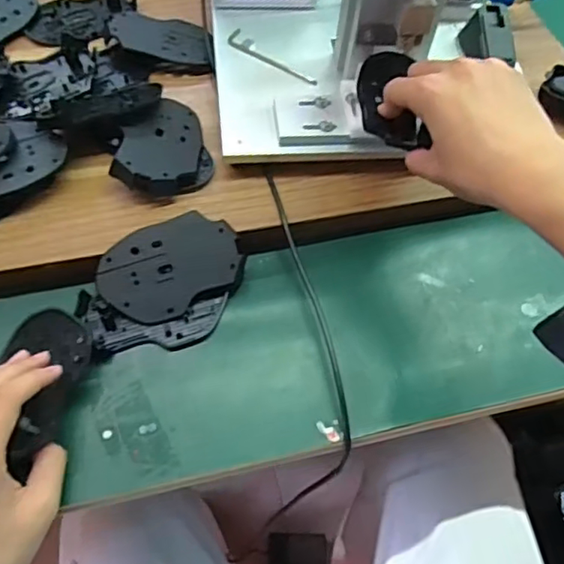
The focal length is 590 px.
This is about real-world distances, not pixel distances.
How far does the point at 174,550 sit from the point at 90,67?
45.4 cm

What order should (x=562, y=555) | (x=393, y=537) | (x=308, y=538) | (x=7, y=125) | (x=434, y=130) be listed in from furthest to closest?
(x=308, y=538) > (x=562, y=555) > (x=393, y=537) > (x=7, y=125) > (x=434, y=130)

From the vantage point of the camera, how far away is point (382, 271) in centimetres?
50.6

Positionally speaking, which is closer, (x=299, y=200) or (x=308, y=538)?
(x=299, y=200)

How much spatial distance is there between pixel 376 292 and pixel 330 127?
147 mm

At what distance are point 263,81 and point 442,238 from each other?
22.1cm

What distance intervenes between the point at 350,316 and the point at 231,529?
2.172ft

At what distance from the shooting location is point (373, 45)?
1.641 ft

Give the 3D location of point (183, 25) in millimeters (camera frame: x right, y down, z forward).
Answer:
(-100, -259, 595)

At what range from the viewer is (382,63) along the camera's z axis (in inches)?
19.73

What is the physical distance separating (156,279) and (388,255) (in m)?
0.20

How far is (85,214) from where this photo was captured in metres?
0.48

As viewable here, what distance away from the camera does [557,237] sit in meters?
0.34

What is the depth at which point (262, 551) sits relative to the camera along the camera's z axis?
39.84 inches

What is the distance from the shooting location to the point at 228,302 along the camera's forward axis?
18.81 inches

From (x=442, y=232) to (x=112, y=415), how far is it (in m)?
0.32

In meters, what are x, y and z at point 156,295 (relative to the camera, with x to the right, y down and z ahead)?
(-0.099, 0.010, 0.463)

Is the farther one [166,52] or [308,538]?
[308,538]

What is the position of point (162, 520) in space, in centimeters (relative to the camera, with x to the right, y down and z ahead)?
(-11.0, 21.9, 53.8)

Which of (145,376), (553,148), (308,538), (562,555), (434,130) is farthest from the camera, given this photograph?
(308,538)

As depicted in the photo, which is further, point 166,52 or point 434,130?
point 166,52

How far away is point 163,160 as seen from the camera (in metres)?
0.49

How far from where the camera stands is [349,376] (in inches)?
18.30
